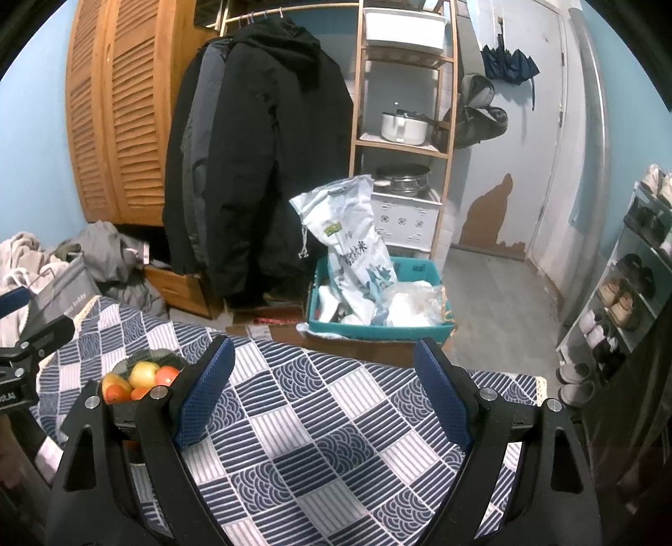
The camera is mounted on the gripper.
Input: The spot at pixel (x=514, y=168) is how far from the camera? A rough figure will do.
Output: Approximately 119 centimetres.
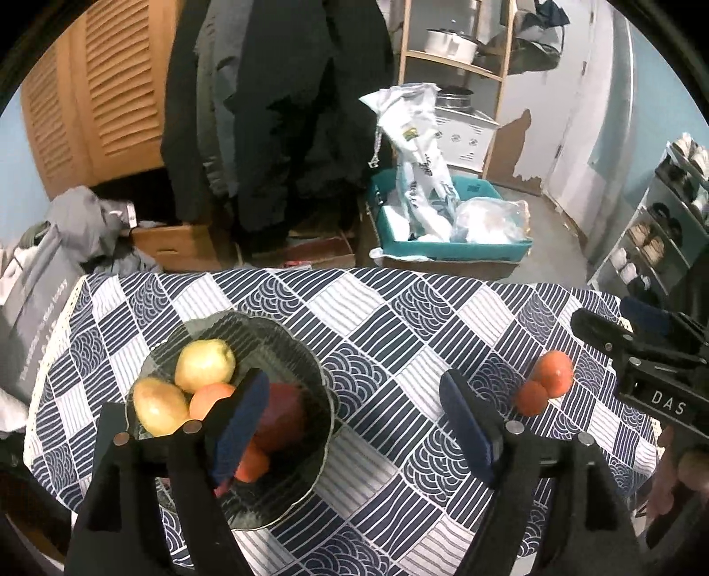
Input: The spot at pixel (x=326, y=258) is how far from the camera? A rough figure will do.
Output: Approximately 73 centimetres.
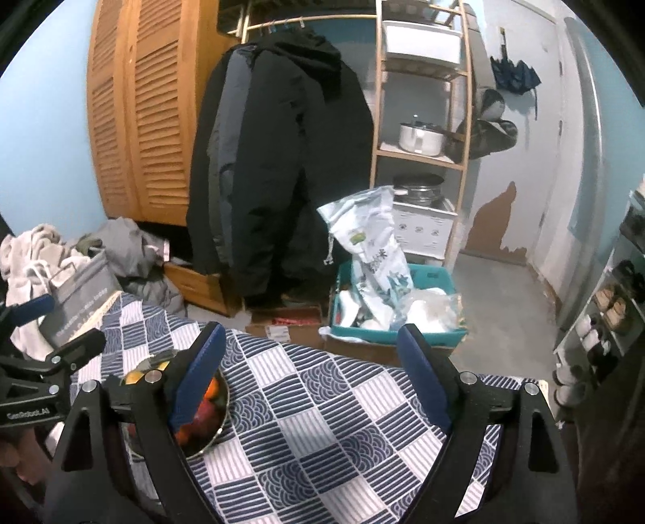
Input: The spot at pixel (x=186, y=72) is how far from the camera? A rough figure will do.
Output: Approximately 50 centimetres.
